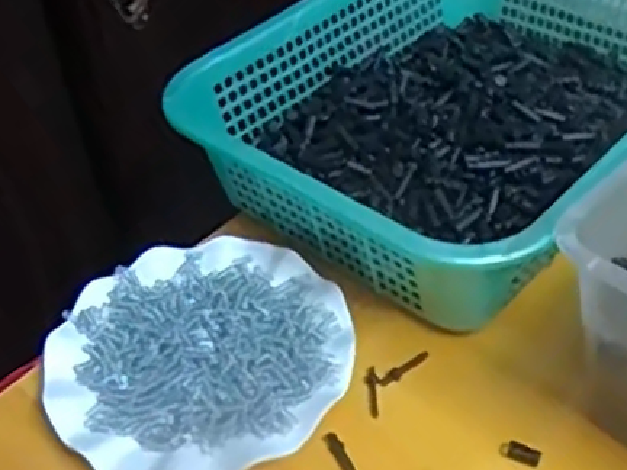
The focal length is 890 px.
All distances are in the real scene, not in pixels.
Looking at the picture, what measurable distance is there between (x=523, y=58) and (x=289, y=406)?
1.302ft

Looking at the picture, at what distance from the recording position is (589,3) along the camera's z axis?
0.759 meters

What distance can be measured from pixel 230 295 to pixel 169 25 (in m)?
0.351

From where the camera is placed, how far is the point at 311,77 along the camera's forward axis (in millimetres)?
717

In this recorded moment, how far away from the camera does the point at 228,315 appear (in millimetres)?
570

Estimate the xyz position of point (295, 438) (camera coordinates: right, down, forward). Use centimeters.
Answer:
(-1.0, 11.4, 50.1)

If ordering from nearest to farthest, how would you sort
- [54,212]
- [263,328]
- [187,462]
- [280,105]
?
[187,462] < [263,328] < [280,105] < [54,212]

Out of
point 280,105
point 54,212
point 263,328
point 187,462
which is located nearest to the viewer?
point 187,462

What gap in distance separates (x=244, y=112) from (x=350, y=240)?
0.179m

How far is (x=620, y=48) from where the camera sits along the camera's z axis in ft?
2.421

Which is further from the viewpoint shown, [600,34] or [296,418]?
[600,34]

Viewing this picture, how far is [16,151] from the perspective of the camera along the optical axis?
2.471 feet

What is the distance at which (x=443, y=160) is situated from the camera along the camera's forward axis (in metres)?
0.603

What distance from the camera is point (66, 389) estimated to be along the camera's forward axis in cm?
53.3

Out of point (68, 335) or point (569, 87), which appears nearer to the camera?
point (68, 335)

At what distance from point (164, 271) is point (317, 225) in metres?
0.108

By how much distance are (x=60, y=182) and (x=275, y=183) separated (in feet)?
0.939

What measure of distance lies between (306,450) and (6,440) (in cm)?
17.8

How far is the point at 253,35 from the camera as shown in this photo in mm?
667

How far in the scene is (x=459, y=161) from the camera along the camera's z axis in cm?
59.8

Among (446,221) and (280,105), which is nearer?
(446,221)

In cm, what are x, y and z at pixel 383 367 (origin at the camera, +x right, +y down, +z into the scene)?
(4.3, 8.1, 54.9)

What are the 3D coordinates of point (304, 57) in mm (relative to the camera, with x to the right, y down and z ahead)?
(-8, -142, 707)
